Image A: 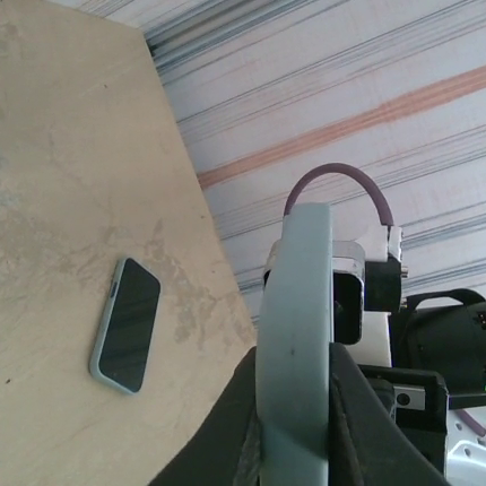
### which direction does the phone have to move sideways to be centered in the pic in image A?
right

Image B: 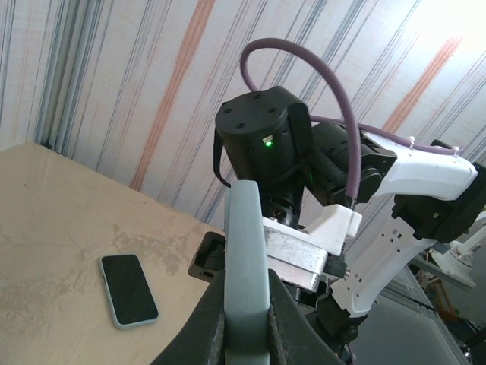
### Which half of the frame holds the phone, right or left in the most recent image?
left

